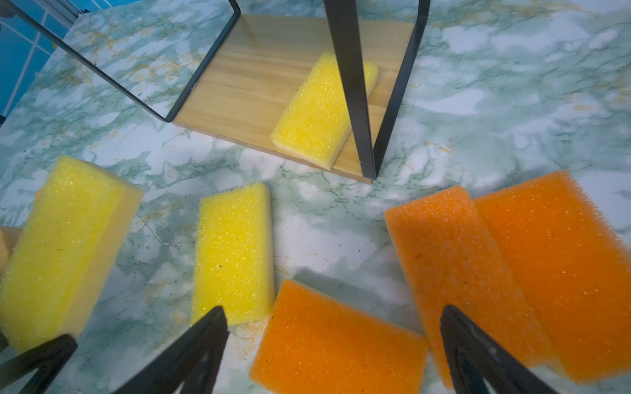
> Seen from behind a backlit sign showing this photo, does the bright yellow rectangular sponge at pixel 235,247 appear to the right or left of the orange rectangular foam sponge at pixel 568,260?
right
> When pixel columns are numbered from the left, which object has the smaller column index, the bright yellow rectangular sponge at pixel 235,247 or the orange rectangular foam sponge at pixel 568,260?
the bright yellow rectangular sponge
